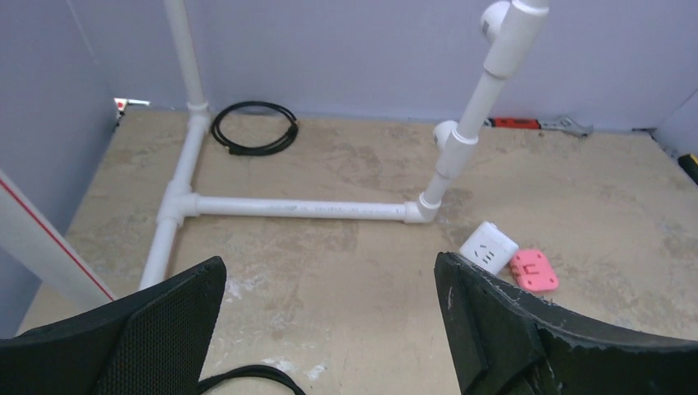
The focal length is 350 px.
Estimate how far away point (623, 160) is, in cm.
72.6
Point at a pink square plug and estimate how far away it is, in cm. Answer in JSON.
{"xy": [529, 265], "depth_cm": 51.0}
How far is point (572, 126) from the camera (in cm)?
76.5
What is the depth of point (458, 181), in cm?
62.2
